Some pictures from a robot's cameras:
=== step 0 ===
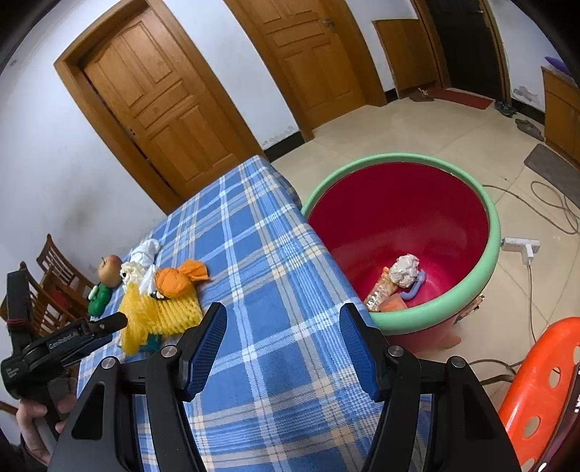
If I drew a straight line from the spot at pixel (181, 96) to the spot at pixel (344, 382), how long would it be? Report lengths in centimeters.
202.6cm

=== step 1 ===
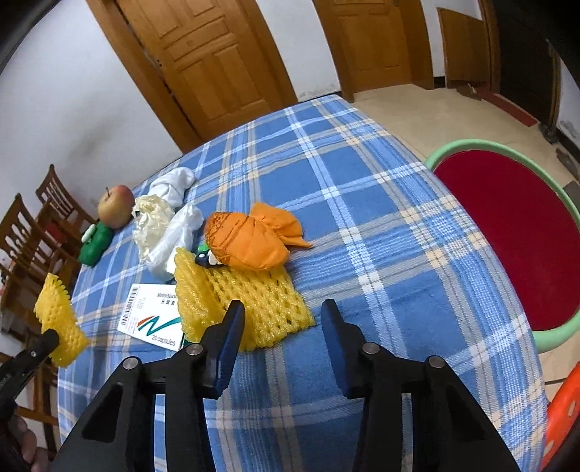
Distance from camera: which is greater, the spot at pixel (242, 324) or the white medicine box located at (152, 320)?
the white medicine box located at (152, 320)

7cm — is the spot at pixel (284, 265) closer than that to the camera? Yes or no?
no

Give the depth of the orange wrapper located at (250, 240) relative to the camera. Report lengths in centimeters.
12.5cm

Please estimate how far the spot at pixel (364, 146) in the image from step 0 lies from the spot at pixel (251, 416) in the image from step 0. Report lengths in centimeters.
157.6cm

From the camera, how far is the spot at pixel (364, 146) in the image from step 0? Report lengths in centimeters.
135.2cm

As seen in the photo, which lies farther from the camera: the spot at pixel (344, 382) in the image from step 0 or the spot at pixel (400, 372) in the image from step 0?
the spot at pixel (344, 382) in the image from step 0

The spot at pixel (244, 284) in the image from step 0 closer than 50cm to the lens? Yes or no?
yes

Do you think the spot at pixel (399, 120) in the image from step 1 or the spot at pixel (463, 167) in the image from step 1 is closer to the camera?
the spot at pixel (463, 167) in the image from step 1

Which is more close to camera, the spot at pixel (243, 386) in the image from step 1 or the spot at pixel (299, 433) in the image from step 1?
the spot at pixel (299, 433) in the image from step 1

